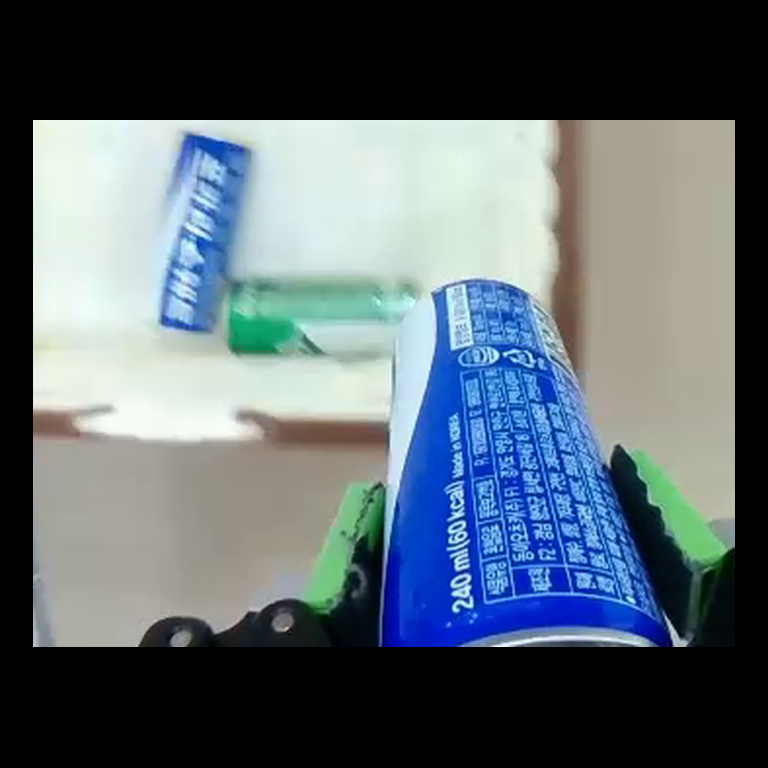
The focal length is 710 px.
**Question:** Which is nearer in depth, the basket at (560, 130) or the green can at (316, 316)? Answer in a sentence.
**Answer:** The basket is the nearer one.

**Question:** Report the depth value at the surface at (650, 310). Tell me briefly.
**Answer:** 19.3 inches.

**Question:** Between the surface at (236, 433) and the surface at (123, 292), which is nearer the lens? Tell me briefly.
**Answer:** The surface at (236, 433), it seems.

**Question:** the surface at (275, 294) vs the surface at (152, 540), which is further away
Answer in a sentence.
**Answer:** I'd go with the surface at (152, 540).

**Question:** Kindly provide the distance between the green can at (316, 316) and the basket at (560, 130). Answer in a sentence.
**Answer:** That's roughly 8.7 inches.

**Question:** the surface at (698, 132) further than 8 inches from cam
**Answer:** yes

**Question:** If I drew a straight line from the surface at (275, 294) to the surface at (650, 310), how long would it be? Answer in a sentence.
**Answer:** The distance is about 10.6 inches.

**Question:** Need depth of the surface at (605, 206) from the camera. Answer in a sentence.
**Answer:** The surface at (605, 206) sits about 18.9 inches away.

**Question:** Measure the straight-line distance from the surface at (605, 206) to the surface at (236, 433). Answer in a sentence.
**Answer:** My estimate is 12.3 inches.

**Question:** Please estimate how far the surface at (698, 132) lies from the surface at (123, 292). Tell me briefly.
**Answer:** Roughly 17.7 inches.

